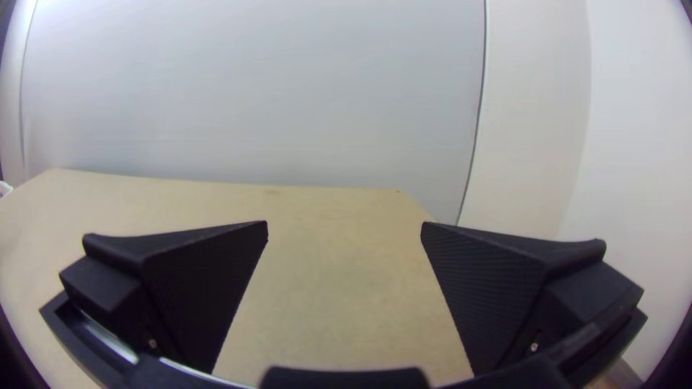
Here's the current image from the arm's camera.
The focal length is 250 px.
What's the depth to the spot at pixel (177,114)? 504 mm.
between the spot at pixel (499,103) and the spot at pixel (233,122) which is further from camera The spot at pixel (499,103).
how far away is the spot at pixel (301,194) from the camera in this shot 524 mm.
